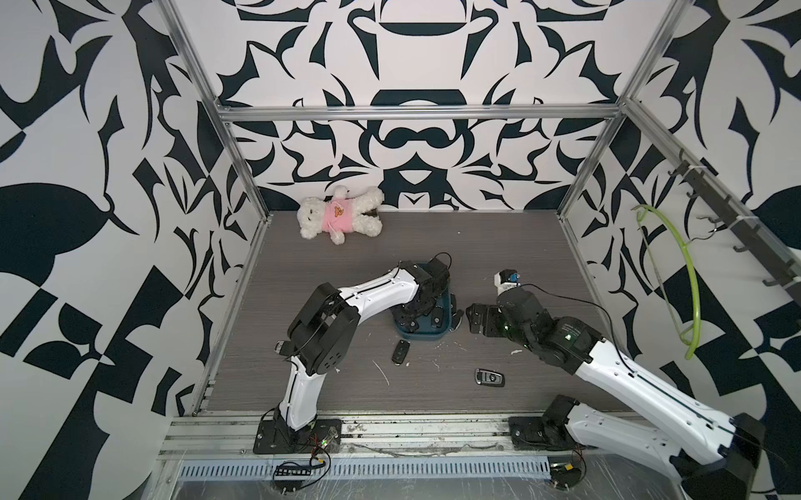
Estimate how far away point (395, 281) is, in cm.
61.7
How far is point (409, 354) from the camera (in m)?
0.874
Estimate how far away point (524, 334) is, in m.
0.587
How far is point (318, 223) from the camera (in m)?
1.099
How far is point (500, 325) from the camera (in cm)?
66.0
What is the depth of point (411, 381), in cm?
84.4
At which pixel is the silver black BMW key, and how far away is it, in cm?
(488, 378), 82.7 cm
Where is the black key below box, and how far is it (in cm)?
(401, 350), 87.3 cm
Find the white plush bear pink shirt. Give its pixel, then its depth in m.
(338, 216), 1.103 m
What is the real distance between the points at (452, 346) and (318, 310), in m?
0.494
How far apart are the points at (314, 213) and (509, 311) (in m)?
0.742
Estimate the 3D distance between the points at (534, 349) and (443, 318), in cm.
40.0
